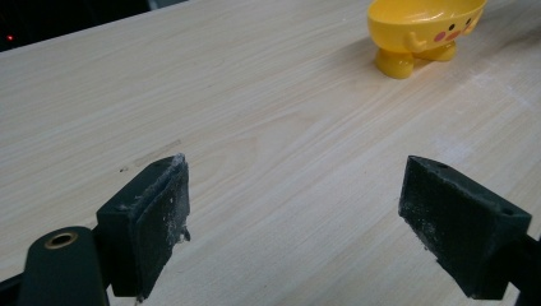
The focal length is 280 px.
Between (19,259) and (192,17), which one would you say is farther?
(192,17)

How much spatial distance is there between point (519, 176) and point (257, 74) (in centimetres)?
23.8

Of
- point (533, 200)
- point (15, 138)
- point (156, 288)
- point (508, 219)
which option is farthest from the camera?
point (15, 138)

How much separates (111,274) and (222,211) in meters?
0.123

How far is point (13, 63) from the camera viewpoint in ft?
1.116

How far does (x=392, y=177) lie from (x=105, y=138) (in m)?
0.240

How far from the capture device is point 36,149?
237 mm

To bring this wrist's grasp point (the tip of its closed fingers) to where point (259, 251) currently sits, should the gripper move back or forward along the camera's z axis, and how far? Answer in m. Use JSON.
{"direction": "forward", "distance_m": 0.056}

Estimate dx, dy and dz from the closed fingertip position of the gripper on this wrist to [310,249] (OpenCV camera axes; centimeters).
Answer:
(1.5, 5.2, 5.5)

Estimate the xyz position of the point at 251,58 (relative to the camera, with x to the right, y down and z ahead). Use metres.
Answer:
(-0.020, -0.109, 0.320)

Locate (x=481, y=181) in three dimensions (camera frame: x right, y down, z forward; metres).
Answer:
(0.149, 0.021, 0.192)

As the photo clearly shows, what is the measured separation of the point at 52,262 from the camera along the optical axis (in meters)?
0.055

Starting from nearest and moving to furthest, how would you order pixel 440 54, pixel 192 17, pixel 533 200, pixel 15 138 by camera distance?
pixel 533 200 → pixel 15 138 → pixel 440 54 → pixel 192 17

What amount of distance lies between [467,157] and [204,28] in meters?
0.342

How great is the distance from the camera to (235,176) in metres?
0.207

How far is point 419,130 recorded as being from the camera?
229 mm

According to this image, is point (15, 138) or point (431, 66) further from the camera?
point (431, 66)

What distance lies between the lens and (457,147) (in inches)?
8.45

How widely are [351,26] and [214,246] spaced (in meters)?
0.326

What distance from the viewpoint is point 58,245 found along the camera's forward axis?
60 mm

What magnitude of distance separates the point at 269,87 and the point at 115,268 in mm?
235

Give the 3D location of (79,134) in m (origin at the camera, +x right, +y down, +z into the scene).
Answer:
(-0.171, -0.016, 0.247)

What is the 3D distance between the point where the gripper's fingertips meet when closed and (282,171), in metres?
0.096

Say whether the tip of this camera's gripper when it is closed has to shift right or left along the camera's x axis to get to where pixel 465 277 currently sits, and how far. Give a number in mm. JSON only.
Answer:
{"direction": "right", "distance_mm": 41}

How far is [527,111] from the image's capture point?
9.31 inches

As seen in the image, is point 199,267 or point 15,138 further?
point 15,138

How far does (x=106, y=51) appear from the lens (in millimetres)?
349
